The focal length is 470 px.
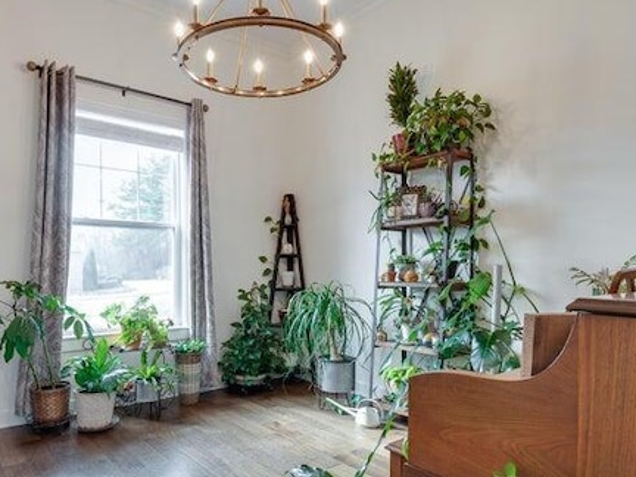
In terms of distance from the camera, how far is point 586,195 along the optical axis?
290 cm

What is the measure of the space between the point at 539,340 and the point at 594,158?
2.25m

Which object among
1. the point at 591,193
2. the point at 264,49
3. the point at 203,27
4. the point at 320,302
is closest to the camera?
the point at 203,27

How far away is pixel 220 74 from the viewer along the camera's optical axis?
437 cm

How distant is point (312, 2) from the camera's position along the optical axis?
159 inches

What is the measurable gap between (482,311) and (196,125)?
2674 mm

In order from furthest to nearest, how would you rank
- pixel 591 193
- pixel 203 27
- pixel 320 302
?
pixel 320 302 > pixel 591 193 > pixel 203 27

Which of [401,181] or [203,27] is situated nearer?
[203,27]

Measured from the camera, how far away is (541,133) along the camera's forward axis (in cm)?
310

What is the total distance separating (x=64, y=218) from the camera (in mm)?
3228

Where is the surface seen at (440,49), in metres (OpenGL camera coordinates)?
(0.88, 1.38, -3.66)

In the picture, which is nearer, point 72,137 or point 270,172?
point 72,137

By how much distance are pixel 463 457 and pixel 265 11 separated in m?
1.77

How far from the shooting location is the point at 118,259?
3.75m

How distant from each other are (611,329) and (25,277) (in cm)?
350

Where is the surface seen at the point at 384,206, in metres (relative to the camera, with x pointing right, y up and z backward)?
(0.49, 0.23, -3.65)

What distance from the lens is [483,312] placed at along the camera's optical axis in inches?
129

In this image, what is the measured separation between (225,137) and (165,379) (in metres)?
2.21

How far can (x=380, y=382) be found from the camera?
12.7 feet

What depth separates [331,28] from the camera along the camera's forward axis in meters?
2.26

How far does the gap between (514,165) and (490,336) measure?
1.18 m

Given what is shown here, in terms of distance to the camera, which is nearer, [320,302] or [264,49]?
[320,302]

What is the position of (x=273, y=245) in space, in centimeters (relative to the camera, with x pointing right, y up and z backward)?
(-46, -7, -469)
